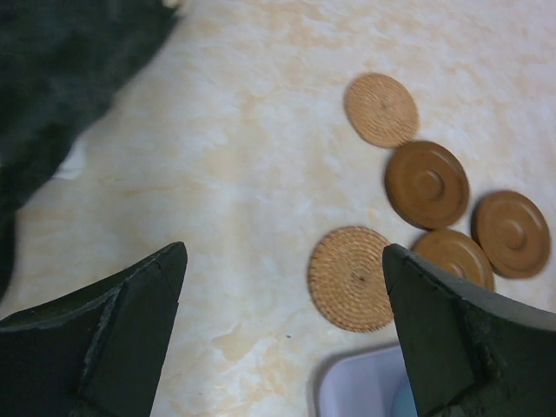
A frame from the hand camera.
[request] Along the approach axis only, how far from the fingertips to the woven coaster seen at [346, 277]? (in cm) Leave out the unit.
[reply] 8.8
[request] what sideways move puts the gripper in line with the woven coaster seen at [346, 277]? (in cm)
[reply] right: 6.3
